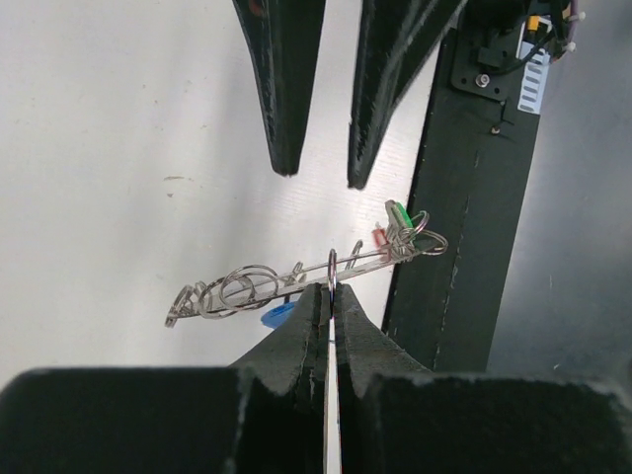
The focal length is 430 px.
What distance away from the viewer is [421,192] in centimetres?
45.2

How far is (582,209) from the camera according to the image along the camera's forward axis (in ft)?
1.600

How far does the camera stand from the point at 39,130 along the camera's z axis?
15.32 inches

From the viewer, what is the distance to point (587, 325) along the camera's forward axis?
19.68 inches

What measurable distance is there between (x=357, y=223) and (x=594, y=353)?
34.4cm

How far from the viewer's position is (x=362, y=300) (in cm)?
45.0

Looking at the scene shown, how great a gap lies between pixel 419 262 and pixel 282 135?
13.77 inches

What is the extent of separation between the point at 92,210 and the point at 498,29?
0.442 metres

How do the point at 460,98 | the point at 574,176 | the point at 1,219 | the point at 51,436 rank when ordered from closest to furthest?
the point at 51,436 → the point at 1,219 → the point at 460,98 → the point at 574,176

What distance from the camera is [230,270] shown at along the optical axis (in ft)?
1.395

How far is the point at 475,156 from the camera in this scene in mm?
459

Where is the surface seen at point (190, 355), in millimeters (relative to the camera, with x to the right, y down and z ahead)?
(-123, 117, 425)

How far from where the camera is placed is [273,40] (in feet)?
0.379

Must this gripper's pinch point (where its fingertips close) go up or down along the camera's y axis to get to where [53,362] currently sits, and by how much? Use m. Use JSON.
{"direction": "down", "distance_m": 0.097}

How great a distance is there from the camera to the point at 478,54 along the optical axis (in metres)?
0.436

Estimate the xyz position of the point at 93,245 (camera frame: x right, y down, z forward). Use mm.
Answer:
(-205, 8, 403)

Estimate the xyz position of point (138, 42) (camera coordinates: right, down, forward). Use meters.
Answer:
(-0.161, -0.176, 0.397)

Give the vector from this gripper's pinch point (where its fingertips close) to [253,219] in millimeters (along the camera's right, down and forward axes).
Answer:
(-67, -36, 276)

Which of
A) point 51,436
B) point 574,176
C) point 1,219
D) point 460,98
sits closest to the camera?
point 51,436

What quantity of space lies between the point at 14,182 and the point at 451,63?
434 millimetres

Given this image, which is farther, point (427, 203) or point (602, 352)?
point (602, 352)

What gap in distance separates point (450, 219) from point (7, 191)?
425 millimetres

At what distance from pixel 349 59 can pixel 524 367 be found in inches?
15.69

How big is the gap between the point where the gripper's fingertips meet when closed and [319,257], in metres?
0.290

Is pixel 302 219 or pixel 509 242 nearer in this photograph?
pixel 302 219

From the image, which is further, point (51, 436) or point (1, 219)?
point (1, 219)

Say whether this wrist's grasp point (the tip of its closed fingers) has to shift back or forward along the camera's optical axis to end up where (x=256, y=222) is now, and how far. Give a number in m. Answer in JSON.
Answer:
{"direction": "forward", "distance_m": 0.277}
